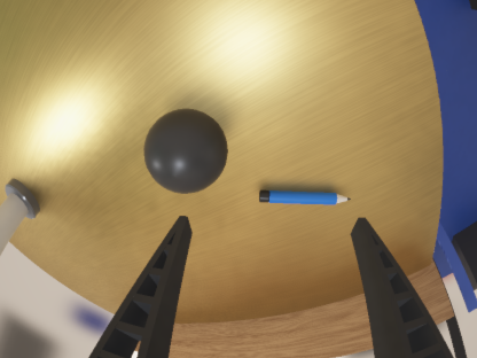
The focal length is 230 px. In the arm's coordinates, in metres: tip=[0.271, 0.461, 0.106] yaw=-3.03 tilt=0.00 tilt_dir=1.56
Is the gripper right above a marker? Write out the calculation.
Marker: at (300, 197)
Where the gripper would land: (268, 132)
Gap right in the image ≈ 0.037 m
Gap up in the image ≈ -0.069 m
Image right, in the arm's axes = (cos(yaw), sin(yaw)) = (cos(-3.03), sin(-3.03)) = (-0.994, -0.111)
Image up, in the arm's axes = (-sin(yaw), cos(yaw)) = (0.111, -0.994)
Move = gap right * image right + gap up * image up = 0.037 * (-0.994, -0.111) + (-0.069) * (0.111, -0.994) = (-0.044, 0.064) m
Goal = tip + move = (0.271, 0.461) + (-0.044, 0.064) = (0.227, 0.525) m
Length of the move = sqrt((-0.044)^2 + 0.064^2) = 0.078 m
Lined up (within 0.02 m)? 0.078 >= 0.02, so no
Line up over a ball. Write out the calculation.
Ball: at (186, 150)
Where the gripper would land: (268, 132)
Gap right in the image ≈ -0.055 m
Gap up in the image ≈ 0.018 m (measured in the arm's xy plane; from this camera angle, the point appears below the landing spot)
Image right, in the arm's axes = (cos(yaw), sin(yaw)) = (cos(-3.03), sin(-3.03)) = (-0.994, -0.111)
Image up, in the arm's axes = (-sin(yaw), cos(yaw)) = (0.111, -0.994)
Move = gap right * image right + gap up * image up = -0.055 * (-0.994, -0.111) + 0.018 * (0.111, -0.994) = (0.057, -0.012) m
Goal = tip + move = (0.271, 0.461) + (0.057, -0.012) = (0.328, 0.449) m
Length of the move = sqrt(0.057^2 + (-0.012)^2) = 0.058 m
Lined up to begin with (within 0.02 m)? 0.058 >= 0.02, so no
